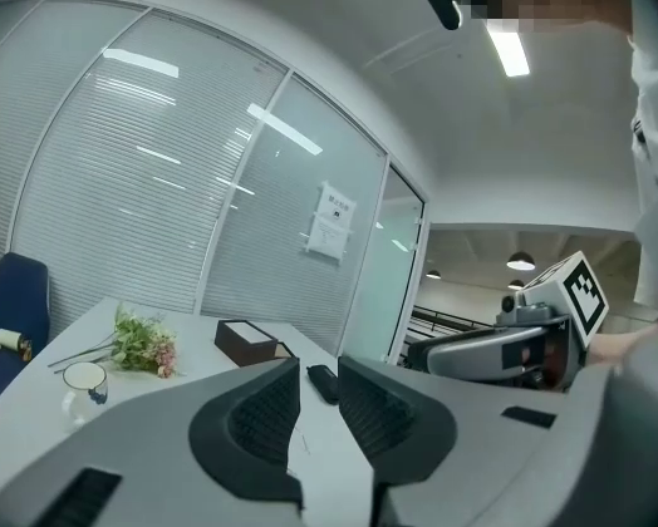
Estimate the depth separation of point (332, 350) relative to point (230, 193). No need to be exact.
Just about 60 centimeters.
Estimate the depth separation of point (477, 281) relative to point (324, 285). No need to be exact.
Just about 227 centimeters.
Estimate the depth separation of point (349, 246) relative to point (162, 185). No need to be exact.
Just about 83 centimeters.
